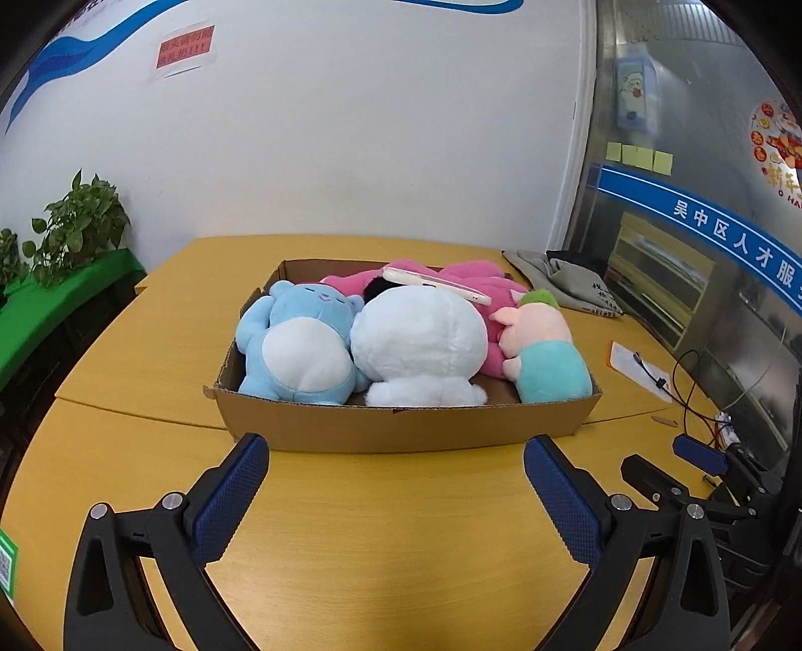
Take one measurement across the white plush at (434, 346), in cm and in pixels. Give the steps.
Real size ≈ 15.0 cm
Opposite edges: (351, 346), (487, 346)
Size in pixels = 487 − 351 = 136 px
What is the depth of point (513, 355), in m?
0.388
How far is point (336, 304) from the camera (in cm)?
35.6
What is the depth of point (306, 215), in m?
0.905
